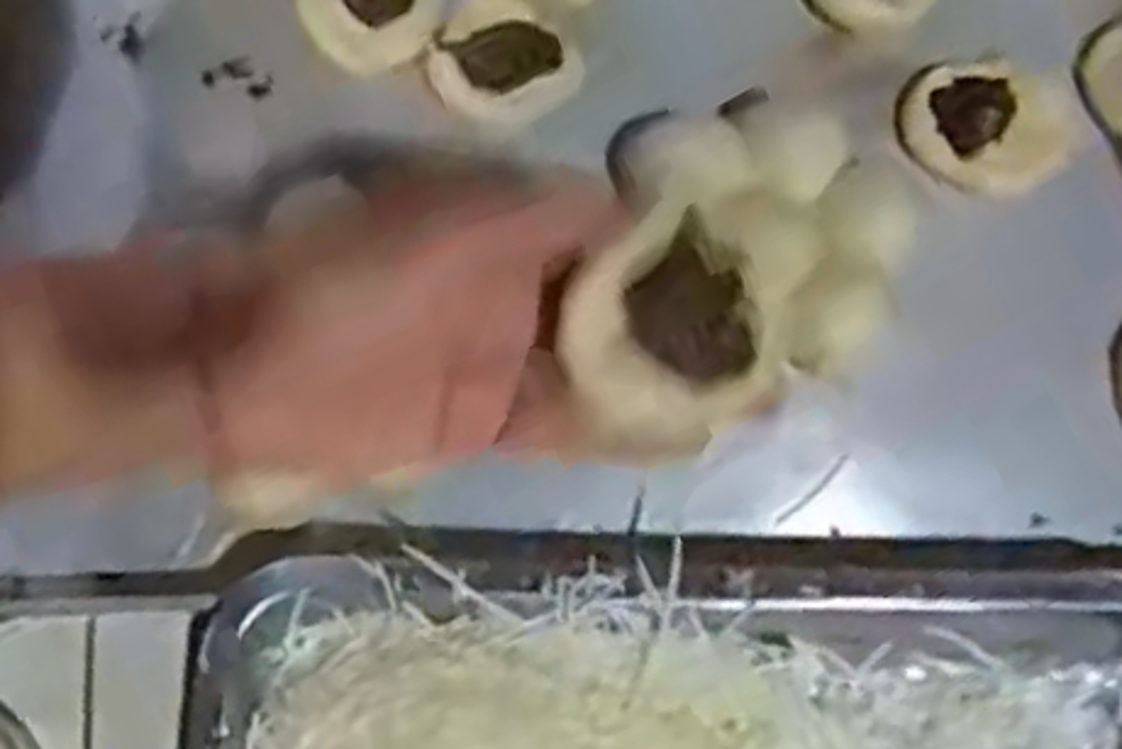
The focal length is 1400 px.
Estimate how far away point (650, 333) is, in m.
0.343
